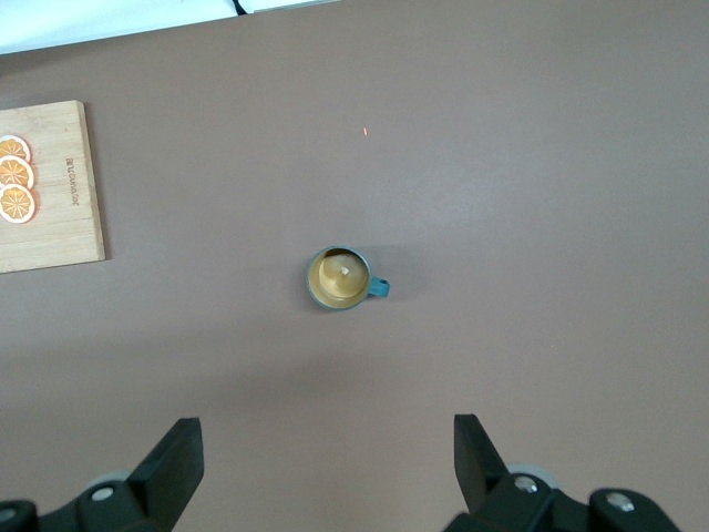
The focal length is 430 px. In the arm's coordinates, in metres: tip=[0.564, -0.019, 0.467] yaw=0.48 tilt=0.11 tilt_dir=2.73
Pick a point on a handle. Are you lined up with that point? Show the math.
Handle: at (378, 285)
Where the gripper would land: (369, 298)
Error right in the image ≈ 0.014 m
Error up in the image ≈ 0.023 m
Image right, in the arm's axes = (cos(yaw), sin(yaw)) = (cos(0.48), sin(0.48)) = (0.887, 0.462)
Image up, in the arm's axes = (-sin(yaw), cos(yaw)) = (-0.462, 0.887)
Move = error right × image right + error up × image up = 0.014 × (0.887, 0.462) + 0.023 × (-0.462, 0.887) = (0.002, 0.027) m
Target = tip + move = (0.564, -0.019) + (0.002, 0.027) = (0.566, 0.008) m
Distance to move = √(0.002² + 0.027²) = 0.027 m
Lined up (within 0.02 m)? 0.027 ≥ 0.02, so no
